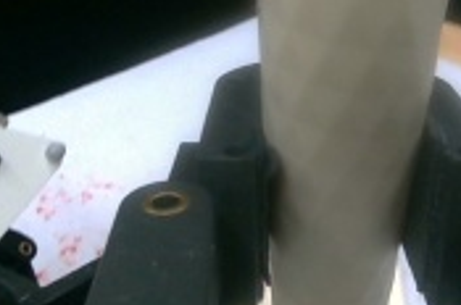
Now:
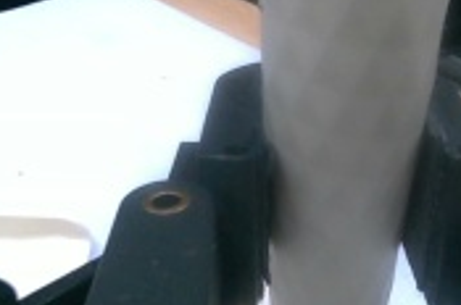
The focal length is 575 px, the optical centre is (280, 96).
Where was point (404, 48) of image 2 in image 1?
on the gripper
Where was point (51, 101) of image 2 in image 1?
hidden
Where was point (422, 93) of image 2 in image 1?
on the gripper
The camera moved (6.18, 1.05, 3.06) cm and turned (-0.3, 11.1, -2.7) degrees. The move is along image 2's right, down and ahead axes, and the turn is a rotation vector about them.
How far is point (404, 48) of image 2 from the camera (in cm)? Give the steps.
Same point in image 1: it moves with the camera, so can't triangulate
Depth by eye ≈ 7.1 cm
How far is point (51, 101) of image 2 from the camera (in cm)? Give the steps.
Same point in image 1: hidden, so can't triangulate
Depth by eye ≈ 36.1 cm
